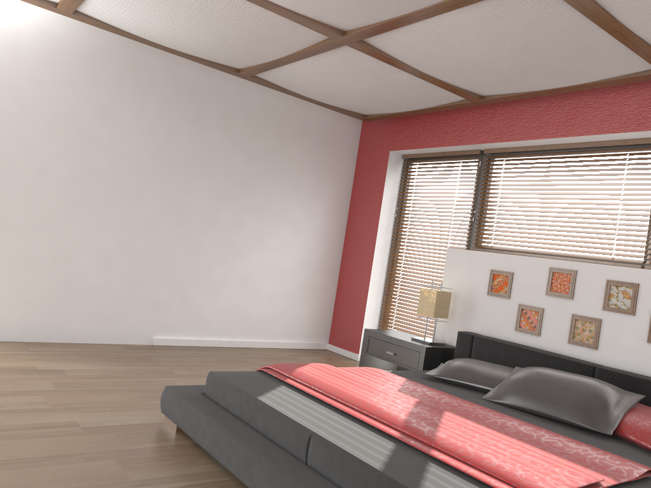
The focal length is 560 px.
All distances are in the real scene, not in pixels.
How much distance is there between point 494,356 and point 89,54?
3.78 m

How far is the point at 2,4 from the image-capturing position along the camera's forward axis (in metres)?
3.97

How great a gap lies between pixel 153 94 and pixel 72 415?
2.79 meters

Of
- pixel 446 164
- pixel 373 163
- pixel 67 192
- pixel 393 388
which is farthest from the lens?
pixel 373 163

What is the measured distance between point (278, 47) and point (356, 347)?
3.01 m

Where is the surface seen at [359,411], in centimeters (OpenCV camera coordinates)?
(15, 74, 248)

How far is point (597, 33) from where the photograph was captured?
2980 mm

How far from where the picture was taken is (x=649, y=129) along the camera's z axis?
3.65 metres

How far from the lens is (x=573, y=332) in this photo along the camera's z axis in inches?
148

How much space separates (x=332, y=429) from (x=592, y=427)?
1.40 meters

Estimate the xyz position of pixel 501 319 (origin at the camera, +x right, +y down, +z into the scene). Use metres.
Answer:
(1.32, 0.57, 4.22)

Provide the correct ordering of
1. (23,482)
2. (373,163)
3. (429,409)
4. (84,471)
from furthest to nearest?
(373,163) → (429,409) → (84,471) → (23,482)

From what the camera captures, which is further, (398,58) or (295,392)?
(398,58)

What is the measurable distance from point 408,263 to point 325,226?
0.96m

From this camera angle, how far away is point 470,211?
4.99 m

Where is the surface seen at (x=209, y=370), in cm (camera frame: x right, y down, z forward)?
(-87, 95, 423)

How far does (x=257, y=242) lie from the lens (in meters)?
5.36

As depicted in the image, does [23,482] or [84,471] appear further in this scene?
[84,471]

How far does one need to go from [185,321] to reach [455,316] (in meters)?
2.33

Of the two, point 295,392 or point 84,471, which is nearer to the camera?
point 84,471

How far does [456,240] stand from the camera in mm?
5004

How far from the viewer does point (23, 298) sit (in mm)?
4197

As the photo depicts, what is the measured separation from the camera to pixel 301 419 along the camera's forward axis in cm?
230
